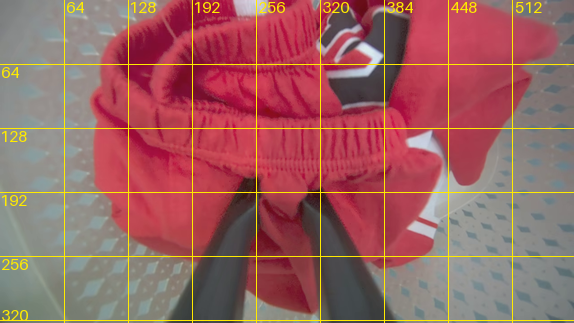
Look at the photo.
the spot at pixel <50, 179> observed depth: 8.9 centimeters
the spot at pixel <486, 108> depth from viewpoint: 12.8 centimeters
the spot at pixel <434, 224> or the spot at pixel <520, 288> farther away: The spot at pixel <434, 224>
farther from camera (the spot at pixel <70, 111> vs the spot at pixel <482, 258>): The spot at pixel <482, 258>
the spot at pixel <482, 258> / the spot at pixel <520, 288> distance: 2.5 centimeters
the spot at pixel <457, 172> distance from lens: 15.3 centimeters
